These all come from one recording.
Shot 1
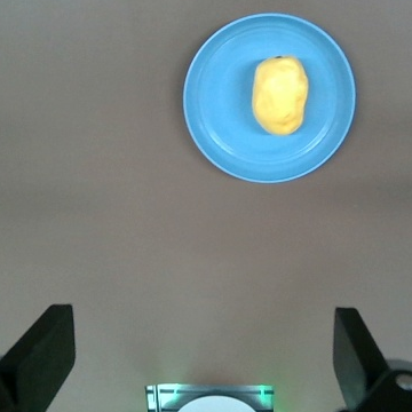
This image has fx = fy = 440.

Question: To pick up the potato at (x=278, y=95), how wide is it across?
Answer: The estimated width of the potato at (x=278, y=95) is 6.0 cm.

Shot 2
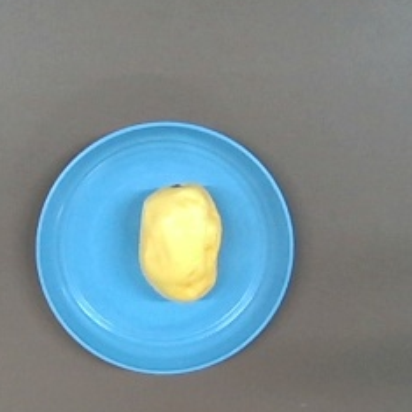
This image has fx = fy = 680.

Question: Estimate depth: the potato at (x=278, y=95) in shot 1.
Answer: The range from the camera to the potato at (x=278, y=95) in shot 1 is 47.5 cm.

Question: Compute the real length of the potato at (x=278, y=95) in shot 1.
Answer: In real life, the potato at (x=278, y=95) in shot 1 is about 8.6 cm long.

